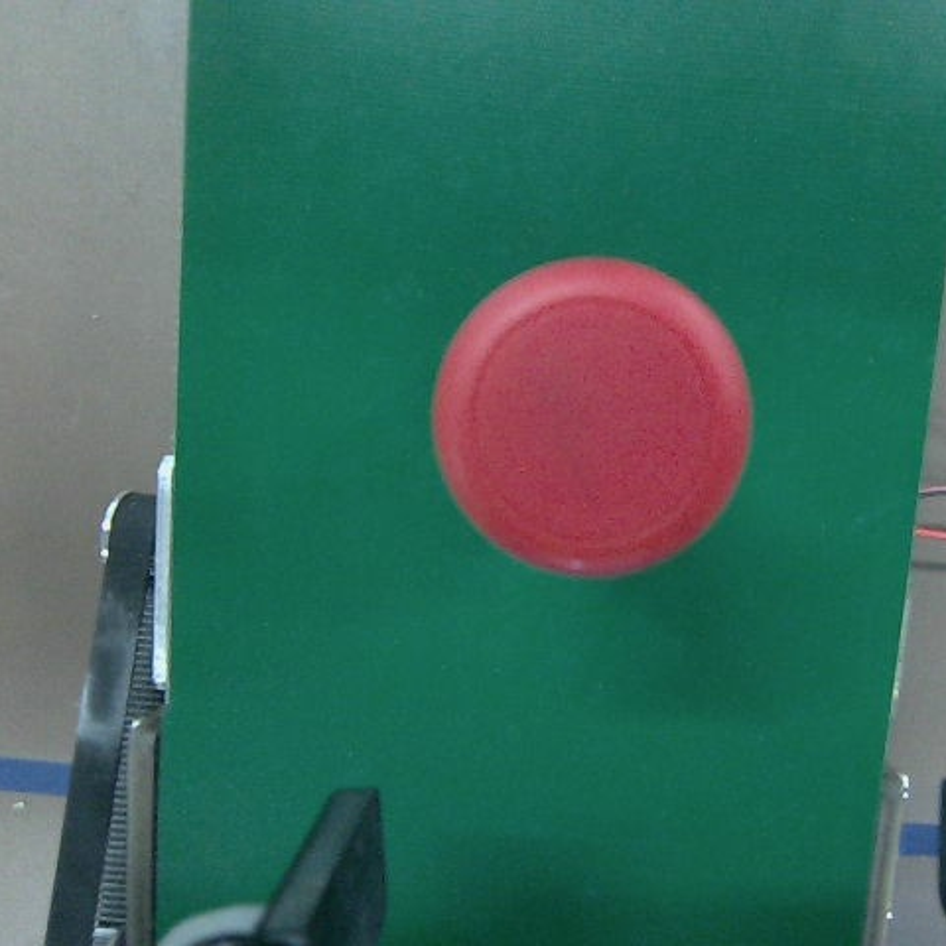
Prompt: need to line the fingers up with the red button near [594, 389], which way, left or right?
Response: left

